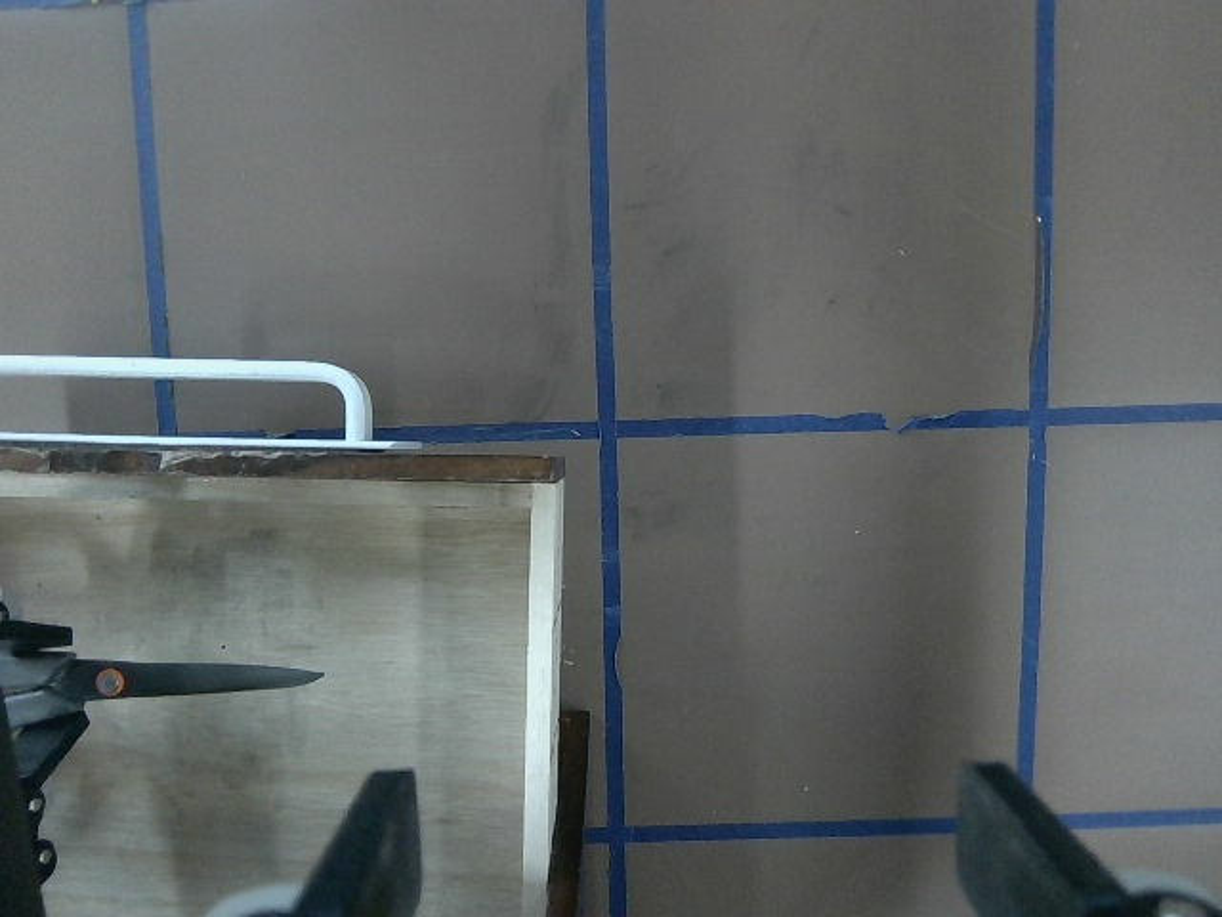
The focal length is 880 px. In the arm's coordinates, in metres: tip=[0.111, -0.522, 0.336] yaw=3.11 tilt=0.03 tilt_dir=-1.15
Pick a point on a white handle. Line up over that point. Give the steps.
White handle: pixel (100, 367)
Spot straight below the gripper: (647, 525)
Offset right in the picture ≈ -0.209 m
Offset up in the picture ≈ 0.084 m
Picture right, in the arm's axes = (cos(yaw), sin(yaw)) = (cos(3.11), sin(3.11)) = (-1.000, 0.032)
Picture up, in the arm's axes = (-sin(yaw), cos(yaw)) = (-0.032, -1.000)
Move = offset right × picture right + offset up × picture up = -0.209 × (-1.000, 0.032) + 0.084 × (-0.032, -1.000) = (0.206, -0.091) m
New position = tip + move = (0.111, -0.522) + (0.206, -0.091) = (0.317, -0.613) m
Distance to move = √(0.206² + (-0.091)²) = 0.225 m
Lined up already (within 0.02 m)? 0.225 ≥ 0.02, so no
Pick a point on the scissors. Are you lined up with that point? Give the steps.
Scissors: pixel (48, 686)
Spot straight below the gripper: (647, 525)
Offset right in the picture ≈ -0.224 m
Offset up in the picture ≈ -0.033 m
Picture right, in the arm's axes = (cos(yaw), sin(yaw)) = (cos(3.11), sin(3.11)) = (-1.000, 0.032)
Picture up, in the arm's axes = (-sin(yaw), cos(yaw)) = (-0.032, -1.000)
Move = offset right × picture right + offset up × picture up = -0.224 × (-1.000, 0.032) + (-0.033) × (-0.032, -1.000) = (0.225, 0.026) m
New position = tip + move = (0.111, -0.522) + (0.225, 0.026) = (0.336, -0.496) m
Distance to move = √(0.225² + 0.026²) = 0.226 m
Lined up (within 0.02 m)? 0.226 ≥ 0.02, so no
